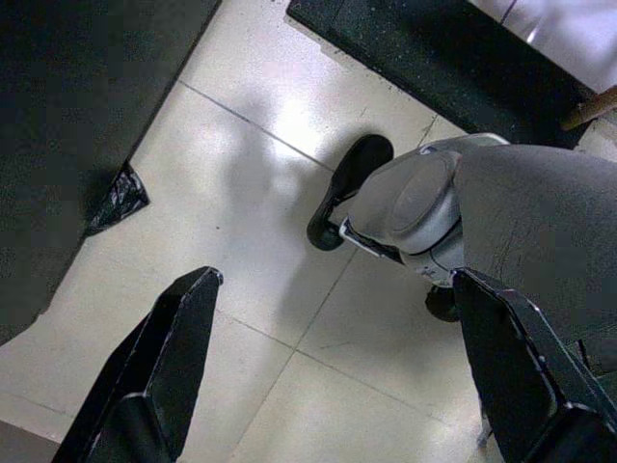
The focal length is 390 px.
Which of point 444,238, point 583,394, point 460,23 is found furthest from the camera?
point 460,23

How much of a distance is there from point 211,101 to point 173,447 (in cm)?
57.9

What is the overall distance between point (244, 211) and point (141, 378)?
56.3 cm

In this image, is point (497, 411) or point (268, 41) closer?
point (497, 411)

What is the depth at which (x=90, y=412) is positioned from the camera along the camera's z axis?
6.4 centimetres

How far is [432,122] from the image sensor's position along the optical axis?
1.998 ft

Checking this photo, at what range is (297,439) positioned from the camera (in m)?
0.706

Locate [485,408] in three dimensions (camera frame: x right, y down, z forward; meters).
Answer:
(0.041, 0.042, 0.092)

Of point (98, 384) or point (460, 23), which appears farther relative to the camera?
point (460, 23)

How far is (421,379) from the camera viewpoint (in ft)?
2.267

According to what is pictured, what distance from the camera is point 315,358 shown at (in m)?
0.680

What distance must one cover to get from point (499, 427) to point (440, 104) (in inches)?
22.80

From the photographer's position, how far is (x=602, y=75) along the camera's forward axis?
599mm

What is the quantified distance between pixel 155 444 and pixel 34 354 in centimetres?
73.8

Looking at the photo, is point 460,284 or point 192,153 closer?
point 460,284

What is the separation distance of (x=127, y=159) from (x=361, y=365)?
50.9cm

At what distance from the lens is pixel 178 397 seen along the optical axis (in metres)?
0.080

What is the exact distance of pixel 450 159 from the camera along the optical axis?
25.9cm

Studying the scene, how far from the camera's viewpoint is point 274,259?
2.108ft

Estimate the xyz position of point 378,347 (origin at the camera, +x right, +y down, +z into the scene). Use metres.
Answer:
(0.116, 0.204, 0.681)

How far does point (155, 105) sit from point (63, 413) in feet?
1.795

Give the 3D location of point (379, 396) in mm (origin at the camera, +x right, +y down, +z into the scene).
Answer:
(120, 295, 693)

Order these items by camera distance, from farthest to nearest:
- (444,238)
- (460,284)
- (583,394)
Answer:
1. (444,238)
2. (460,284)
3. (583,394)
